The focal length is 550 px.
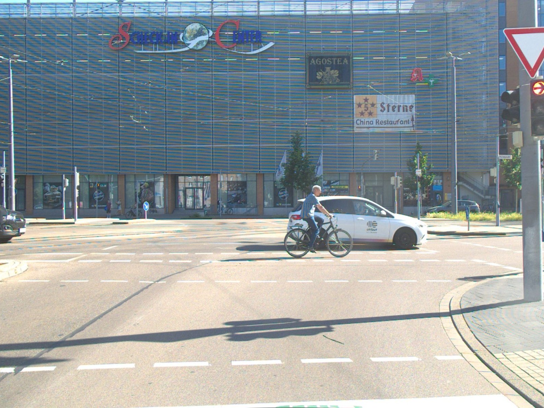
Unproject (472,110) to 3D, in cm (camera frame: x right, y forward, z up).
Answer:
(2277, 6169, 1015)

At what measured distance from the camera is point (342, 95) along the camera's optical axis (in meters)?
62.5

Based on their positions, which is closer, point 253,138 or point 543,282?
point 543,282

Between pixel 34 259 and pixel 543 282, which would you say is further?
pixel 34 259

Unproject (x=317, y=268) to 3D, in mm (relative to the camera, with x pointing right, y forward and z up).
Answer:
(999, 11961, -1344)

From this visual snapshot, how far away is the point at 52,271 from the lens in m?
11.2

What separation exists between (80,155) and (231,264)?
56.2m

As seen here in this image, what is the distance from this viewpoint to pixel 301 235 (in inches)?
563

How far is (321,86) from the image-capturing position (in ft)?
204

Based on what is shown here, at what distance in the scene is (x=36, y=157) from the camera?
64418mm

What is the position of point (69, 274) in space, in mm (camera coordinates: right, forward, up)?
(-3944, 10856, -1314)

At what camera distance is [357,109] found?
6228 cm

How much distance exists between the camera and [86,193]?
6466 cm

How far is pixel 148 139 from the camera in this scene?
6359cm

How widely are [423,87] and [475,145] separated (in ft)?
30.2

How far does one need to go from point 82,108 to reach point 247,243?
5168 cm

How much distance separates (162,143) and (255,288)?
56.0 meters

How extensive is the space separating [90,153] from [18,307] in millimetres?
59285

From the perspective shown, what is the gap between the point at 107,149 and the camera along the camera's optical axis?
63847 millimetres

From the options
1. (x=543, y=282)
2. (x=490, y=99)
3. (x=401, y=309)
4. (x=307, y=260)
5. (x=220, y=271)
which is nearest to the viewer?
(x=401, y=309)

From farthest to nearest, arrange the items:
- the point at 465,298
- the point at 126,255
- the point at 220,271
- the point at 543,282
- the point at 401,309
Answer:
the point at 126,255, the point at 220,271, the point at 543,282, the point at 465,298, the point at 401,309

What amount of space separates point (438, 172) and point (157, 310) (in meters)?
58.9

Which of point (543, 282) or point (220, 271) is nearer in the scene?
point (543, 282)
